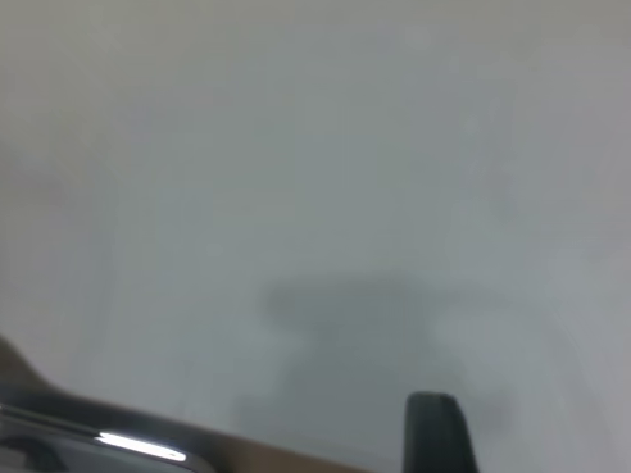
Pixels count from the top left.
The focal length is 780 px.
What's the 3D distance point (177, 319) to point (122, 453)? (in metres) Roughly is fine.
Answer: About 0.53 metres.
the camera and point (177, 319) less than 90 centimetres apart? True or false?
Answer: True.
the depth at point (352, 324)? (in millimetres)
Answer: About 469 millimetres.
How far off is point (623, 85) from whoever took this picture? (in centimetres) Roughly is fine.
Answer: About 49 centimetres.
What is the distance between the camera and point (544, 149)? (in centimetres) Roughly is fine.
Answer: About 49 centimetres.
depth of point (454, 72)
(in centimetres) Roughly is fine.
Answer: About 48 centimetres.
